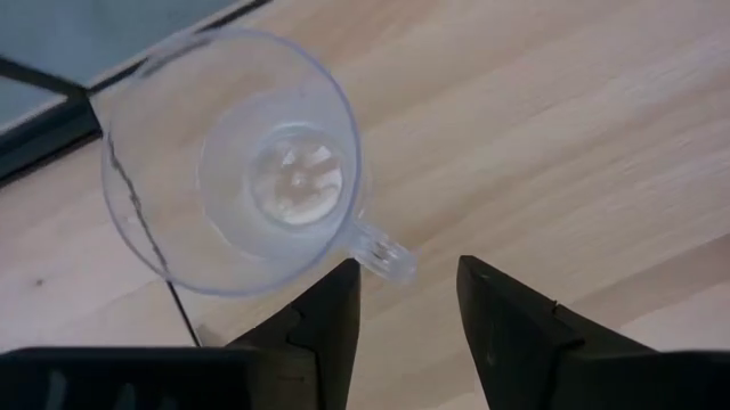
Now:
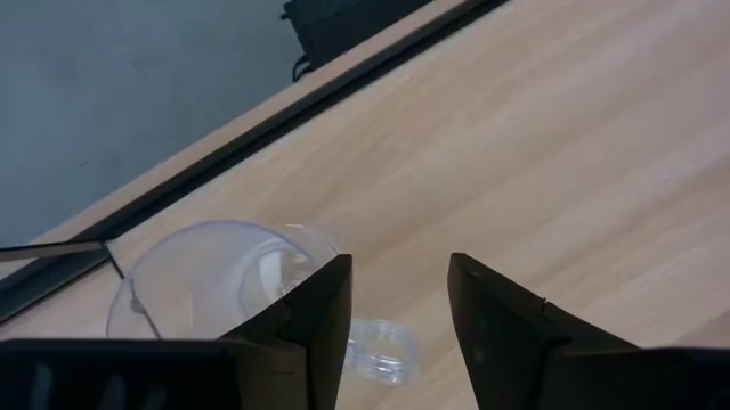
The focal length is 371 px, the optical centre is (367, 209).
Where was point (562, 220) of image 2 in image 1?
[555, 112]
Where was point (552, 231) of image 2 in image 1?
[542, 123]
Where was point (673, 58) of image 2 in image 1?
out of view
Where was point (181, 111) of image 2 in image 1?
hidden
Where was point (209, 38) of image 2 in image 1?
out of view
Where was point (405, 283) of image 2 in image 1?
[380, 161]
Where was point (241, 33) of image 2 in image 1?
out of view
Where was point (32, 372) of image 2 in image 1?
on the gripper
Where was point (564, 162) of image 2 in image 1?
[563, 50]
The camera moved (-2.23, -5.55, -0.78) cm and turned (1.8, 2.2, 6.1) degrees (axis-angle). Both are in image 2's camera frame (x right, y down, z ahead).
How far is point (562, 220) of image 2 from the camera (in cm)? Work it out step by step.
In image 1: (555, 112)
Lens distortion: small
Without the rotation = (555, 112) rotated by (-1.8, -2.2, -6.1) degrees = (526, 108)
Parallax in y = 108 - 220 = -112 px
Pixels from centre = 108 - 209 = -101 px
Depth = (focal length * move down - pixels from centre * move ahead) / parallax = (371 * (-5.55) - (-101) * (-0.78)) / (-112) = (-2059.05 - 78.78) / (-112) = -2137.83 / (-112) = 19.1 cm
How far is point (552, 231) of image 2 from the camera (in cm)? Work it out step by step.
In image 1: (542, 123)
Lens distortion: small
Without the rotation = (542, 123) rotated by (-1.8, -2.2, -6.1) degrees = (514, 120)
Parallax in y = 120 - 231 = -111 px
Pixels from centre = 120 - 209 = -89 px
Depth = (focal length * move down - pixels from centre * move ahead) / parallax = (371 * (-5.55) - (-89) * (-0.78)) / (-111) = (-2059.05 - 69.42) / (-111) = -2128.47 / (-111) = 19.2 cm
